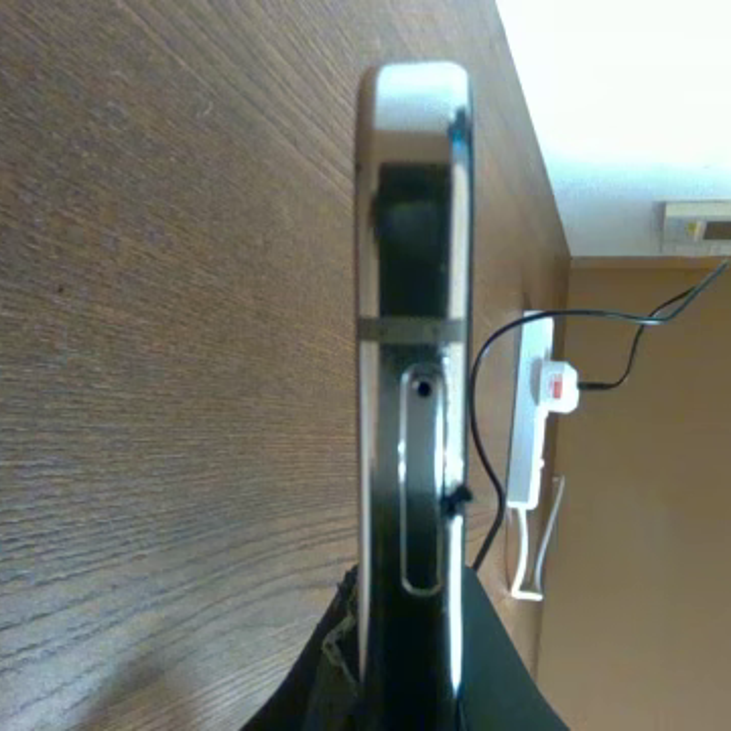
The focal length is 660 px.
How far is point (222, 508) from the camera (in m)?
0.210
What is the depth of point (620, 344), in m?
1.042
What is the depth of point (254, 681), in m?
0.236
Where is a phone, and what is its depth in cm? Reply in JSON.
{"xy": [413, 100], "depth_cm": 6.5}
